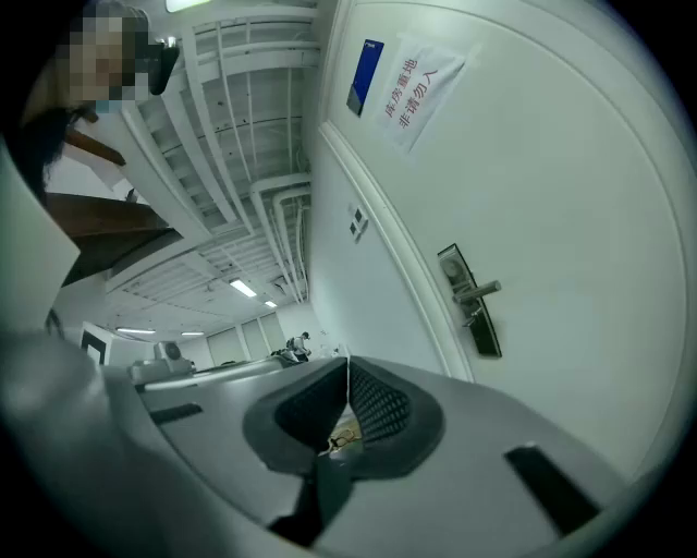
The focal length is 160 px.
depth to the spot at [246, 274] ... 2559 mm
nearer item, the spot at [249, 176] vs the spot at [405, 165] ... The spot at [405, 165]
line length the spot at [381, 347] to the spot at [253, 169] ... 1750 mm
